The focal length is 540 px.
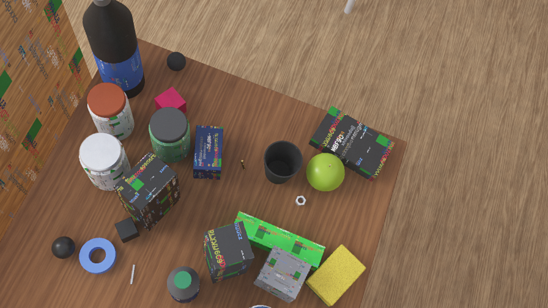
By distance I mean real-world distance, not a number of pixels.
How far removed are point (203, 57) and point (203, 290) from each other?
1220mm

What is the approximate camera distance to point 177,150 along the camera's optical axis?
107.7cm

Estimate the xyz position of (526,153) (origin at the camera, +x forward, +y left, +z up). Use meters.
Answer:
(2.122, -0.989, 0.004)

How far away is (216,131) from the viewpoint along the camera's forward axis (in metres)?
1.113

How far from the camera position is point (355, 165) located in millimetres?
1156

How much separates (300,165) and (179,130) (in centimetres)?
24.9

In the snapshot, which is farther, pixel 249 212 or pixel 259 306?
pixel 249 212

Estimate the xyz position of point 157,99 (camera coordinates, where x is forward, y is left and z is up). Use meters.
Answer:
(1.135, 0.244, 0.113)

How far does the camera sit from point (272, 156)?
1.144 m

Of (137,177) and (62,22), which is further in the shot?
(62,22)

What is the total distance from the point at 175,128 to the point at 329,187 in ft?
1.088

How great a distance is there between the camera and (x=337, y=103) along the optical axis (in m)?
2.092

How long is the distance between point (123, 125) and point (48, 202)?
21.4cm

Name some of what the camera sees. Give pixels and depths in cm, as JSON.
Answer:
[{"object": "cup", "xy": [282, 161], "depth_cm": 116.8}, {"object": "jar", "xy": [170, 134], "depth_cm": 103.1}, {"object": "box", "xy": [352, 143], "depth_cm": 116.8}]

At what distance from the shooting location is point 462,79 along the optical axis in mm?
2205

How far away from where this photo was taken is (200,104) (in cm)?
119.5

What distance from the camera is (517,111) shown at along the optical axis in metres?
2.184

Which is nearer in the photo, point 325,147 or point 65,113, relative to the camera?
point 325,147
